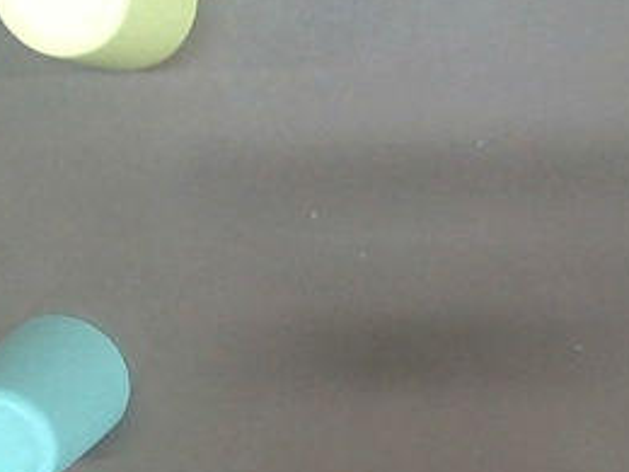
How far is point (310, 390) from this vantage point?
497 millimetres

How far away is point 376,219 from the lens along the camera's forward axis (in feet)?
1.55

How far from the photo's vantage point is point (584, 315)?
471mm

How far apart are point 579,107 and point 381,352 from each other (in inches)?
6.30

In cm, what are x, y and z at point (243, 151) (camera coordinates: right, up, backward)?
(-3.4, 4.2, -47.2)

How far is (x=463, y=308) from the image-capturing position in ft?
1.57

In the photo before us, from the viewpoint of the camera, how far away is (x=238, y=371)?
499 mm

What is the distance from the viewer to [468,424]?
49.1 centimetres

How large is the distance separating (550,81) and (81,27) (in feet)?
0.71

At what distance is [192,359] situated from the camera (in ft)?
1.64

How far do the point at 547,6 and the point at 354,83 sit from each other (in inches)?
3.92

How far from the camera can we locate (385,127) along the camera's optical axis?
462mm

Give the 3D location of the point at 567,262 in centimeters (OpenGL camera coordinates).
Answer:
(12.9, -1.4, -46.6)

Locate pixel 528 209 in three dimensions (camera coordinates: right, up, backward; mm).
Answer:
(108, 13, -462)

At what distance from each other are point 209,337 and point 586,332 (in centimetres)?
19.6

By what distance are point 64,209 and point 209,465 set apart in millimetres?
157

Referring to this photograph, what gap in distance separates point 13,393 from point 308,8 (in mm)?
224

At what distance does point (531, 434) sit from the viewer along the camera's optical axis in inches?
19.23
